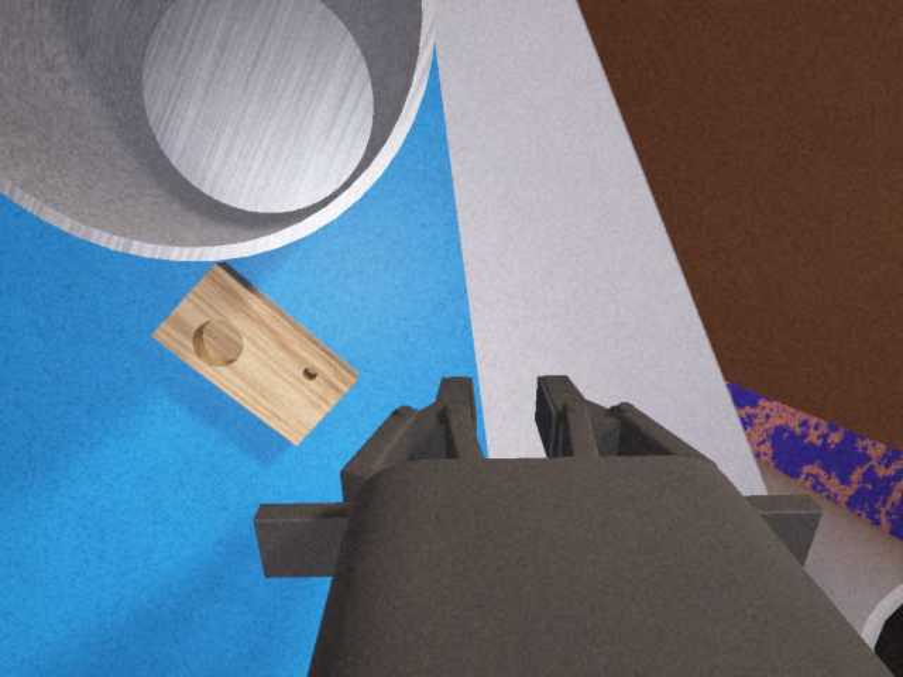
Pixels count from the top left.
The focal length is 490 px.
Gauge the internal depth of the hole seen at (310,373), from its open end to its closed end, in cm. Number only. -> 1.3
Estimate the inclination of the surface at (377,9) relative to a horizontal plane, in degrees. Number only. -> 81
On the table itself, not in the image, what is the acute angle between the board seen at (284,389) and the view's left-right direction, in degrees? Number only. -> 43
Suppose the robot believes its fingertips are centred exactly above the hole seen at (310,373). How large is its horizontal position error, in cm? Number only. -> 7.6
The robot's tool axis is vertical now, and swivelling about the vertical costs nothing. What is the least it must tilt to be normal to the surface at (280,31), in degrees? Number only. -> 0
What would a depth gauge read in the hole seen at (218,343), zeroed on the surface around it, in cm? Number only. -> 1.2
